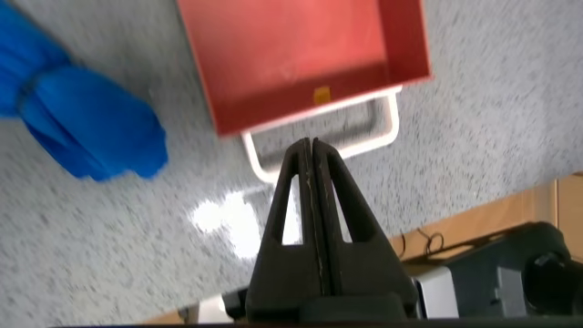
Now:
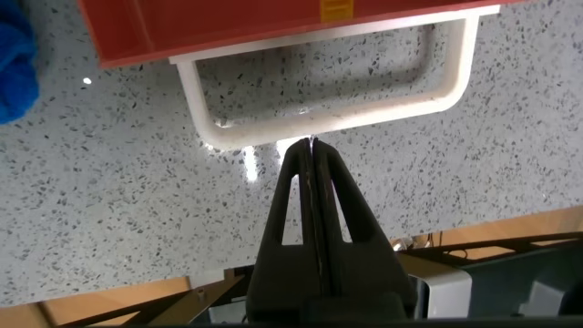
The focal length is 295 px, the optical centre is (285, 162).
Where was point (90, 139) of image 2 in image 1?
[180, 190]
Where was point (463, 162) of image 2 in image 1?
[414, 177]
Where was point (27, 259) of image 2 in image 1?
[131, 286]
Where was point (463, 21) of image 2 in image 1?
[386, 96]
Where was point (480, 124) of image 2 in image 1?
[417, 150]
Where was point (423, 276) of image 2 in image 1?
[415, 275]
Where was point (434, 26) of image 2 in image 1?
[374, 100]
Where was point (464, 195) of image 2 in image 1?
[422, 200]
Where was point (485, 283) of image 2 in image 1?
[461, 275]
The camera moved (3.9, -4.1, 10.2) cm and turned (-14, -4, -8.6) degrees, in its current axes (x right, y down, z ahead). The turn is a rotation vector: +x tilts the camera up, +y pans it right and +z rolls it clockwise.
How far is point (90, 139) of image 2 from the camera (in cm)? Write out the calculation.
Same point in image 1: (180, 190)
Lens distortion: small
Without the rotation = (180, 190) rotated by (14, 4, 8.6) degrees = (204, 103)
Shift in x = 204 − 90 = 114 px
Pixels from centre = 204 − 285 = -81 px
Depth = (focal length × move right − pixels from centre × move ahead) ÷ shift = (295 × 3.9 − (-81) × 10.2) ÷ 114 = (1150.5 − (-826.2)) ÷ 114 = 1976.7 ÷ 114 = 17.3 cm
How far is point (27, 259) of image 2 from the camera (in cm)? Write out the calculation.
Same point in image 1: (131, 286)
Lens distortion: small
Without the rotation = (131, 286) rotated by (14, 4, 8.6) degrees = (154, 185)
Shift in x = 154 − 27 = 127 px
Pixels from centre = 154 − 285 = -131 px
Depth = (focal length × move right − pixels from centre × move ahead) ÷ shift = (295 × 3.9 − (-131) × 10.2) ÷ 127 = (1150.5 − (-1336.2)) ÷ 127 = 2486.7 ÷ 127 = 19.6 cm
